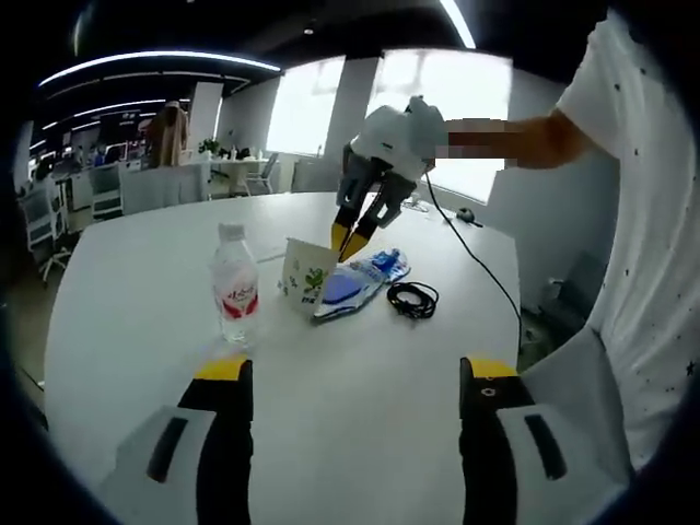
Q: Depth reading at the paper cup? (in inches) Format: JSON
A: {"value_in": 10.2}
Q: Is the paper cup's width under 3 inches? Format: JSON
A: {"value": true}
